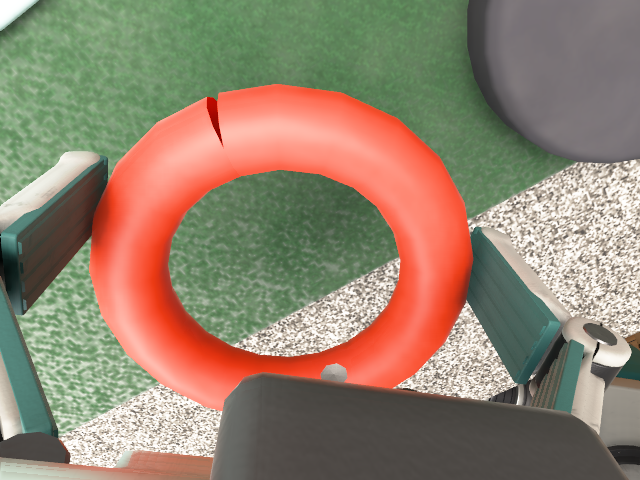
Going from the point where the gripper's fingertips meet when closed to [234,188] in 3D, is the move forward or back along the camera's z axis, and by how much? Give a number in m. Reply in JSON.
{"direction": "forward", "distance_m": 0.099}

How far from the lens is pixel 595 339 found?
0.410 feet

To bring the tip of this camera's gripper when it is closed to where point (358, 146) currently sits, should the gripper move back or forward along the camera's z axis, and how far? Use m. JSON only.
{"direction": "back", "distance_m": 0.035}

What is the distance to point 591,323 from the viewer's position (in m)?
0.131

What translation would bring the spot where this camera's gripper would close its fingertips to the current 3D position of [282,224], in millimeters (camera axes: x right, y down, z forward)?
(-14, -4, 112)

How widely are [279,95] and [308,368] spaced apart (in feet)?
0.354

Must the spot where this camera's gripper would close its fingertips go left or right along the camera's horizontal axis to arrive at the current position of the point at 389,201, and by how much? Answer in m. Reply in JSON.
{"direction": "right", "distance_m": 0.031}

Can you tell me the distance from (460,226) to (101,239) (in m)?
0.115

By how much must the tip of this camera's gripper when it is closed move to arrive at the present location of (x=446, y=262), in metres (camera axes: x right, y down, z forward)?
(0.051, 0.012, -0.015)

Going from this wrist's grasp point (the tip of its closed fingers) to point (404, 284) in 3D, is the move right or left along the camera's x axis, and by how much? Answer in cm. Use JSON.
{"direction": "right", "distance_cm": 3.9}

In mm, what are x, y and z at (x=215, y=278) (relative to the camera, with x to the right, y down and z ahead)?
(-66, 24, 300)

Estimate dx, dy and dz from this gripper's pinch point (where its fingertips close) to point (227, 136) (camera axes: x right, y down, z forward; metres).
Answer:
(-0.017, -0.024, -0.039)

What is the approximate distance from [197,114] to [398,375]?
11.8 centimetres

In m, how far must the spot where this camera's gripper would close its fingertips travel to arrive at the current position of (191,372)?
0.067

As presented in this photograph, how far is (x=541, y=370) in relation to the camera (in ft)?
0.450

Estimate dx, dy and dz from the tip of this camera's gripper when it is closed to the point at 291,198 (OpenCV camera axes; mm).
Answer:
(-8, -19, 104)

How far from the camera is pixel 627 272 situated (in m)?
0.326

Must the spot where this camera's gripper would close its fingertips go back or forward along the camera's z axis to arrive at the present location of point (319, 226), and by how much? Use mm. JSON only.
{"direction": "forward", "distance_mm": 114}

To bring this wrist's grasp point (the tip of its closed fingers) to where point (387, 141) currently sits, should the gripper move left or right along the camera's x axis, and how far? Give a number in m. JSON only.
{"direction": "right", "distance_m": 0.029}

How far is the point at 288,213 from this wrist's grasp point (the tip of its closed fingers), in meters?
0.110
